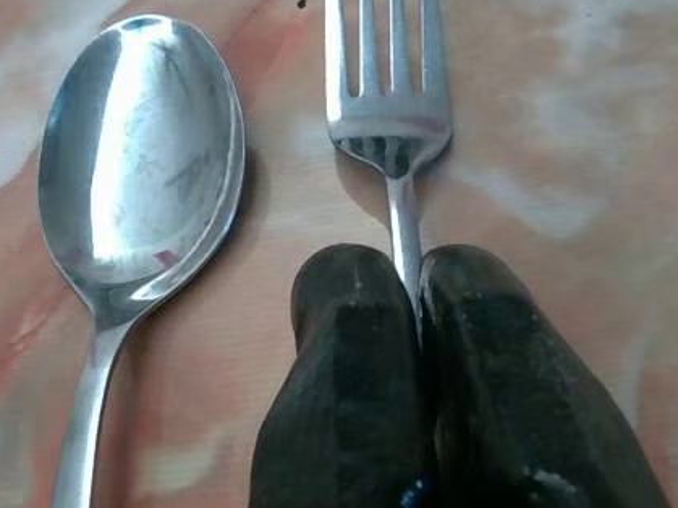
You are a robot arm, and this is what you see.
So is the spoon at [133, 214] further from the camera than 30 cm, would you say?
=> no
Is the camera closer to the spot at pixel [384, 15] than to the spot at pixel [309, 379]?
=> no
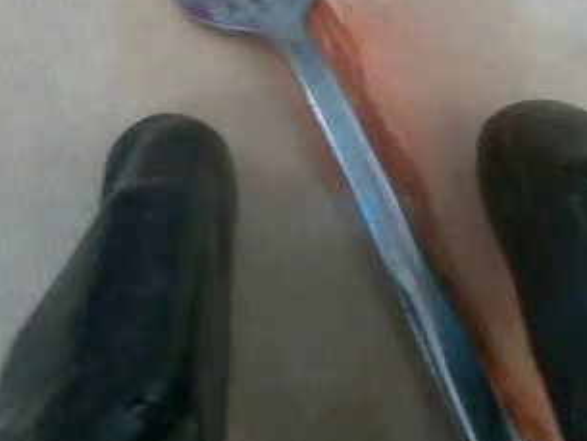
So is the spot at pixel [564, 135] further from the camera than 5 cm, would you say?
=> yes
Is the camera closer to the spot at pixel [229, 126] than to the spot at pixel [516, 430]?
=> no
